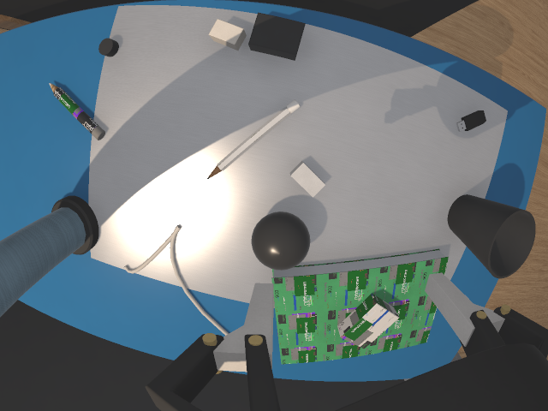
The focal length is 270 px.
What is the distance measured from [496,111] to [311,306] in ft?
1.26

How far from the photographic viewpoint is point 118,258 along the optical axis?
0.36 meters

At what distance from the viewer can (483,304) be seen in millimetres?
383

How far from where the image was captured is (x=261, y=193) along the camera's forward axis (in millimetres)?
328

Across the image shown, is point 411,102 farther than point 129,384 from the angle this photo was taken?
No

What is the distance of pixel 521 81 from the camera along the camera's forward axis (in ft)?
3.34

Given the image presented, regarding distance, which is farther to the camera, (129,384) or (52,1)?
(52,1)

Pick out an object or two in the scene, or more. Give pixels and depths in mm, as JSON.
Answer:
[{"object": "pencil", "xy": [255, 137], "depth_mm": 298}, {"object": "block", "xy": [307, 179], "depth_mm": 303}, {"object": "cup", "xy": [484, 228], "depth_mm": 243}, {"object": "book", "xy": [341, 293], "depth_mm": 337}, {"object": "box", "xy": [367, 321], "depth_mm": 322}, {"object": "ball", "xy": [281, 241], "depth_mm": 276}]

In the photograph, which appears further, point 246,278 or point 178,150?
point 246,278

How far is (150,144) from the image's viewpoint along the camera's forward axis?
12.23 inches

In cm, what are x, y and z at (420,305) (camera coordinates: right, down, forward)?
(21.6, 14.7, 34.5)

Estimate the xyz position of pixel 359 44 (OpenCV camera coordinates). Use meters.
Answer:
(0.100, -0.188, 0.272)

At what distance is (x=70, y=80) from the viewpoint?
28.2 centimetres

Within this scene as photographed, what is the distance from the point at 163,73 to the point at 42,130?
0.23 metres

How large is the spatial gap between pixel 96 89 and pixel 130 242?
0.22m

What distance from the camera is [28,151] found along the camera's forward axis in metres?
0.31

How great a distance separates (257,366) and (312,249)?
11.20 inches

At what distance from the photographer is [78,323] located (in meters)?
0.41
